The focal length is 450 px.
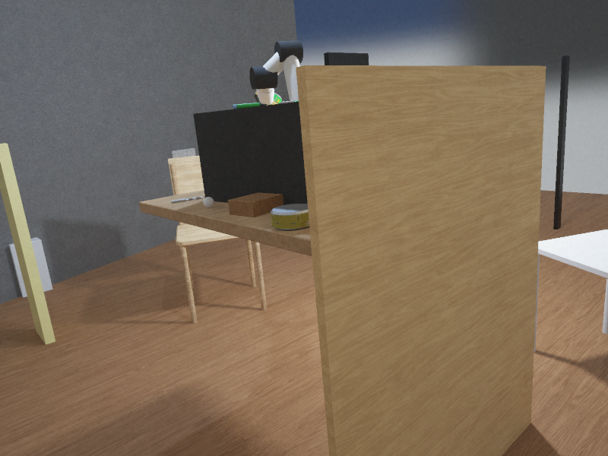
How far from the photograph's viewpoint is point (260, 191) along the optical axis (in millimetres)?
1072

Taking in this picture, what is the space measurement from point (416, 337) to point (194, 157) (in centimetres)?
196.8

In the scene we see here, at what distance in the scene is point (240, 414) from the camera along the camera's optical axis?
5.331ft

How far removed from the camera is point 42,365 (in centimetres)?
209.8

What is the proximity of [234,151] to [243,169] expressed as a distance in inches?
2.03

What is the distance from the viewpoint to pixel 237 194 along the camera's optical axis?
1133mm

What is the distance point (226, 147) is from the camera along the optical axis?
1.12 metres

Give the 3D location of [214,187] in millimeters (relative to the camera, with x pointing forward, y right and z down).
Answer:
(1191, -236, -108)

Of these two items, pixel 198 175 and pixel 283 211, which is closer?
pixel 283 211

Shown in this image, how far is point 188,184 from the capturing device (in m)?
2.62

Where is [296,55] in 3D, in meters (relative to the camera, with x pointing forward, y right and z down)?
(1.468, -0.024, -0.564)

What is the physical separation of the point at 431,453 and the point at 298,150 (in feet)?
2.51

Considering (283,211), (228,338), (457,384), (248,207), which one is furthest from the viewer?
(228,338)

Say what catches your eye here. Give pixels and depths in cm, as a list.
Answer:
- box [254,204]: 96.2 cm
- can [290,217]: 81.4 cm

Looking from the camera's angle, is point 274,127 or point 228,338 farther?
point 228,338

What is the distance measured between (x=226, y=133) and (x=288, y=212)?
38.8cm

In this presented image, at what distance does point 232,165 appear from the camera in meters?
1.12

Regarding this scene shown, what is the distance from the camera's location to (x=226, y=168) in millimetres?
1139
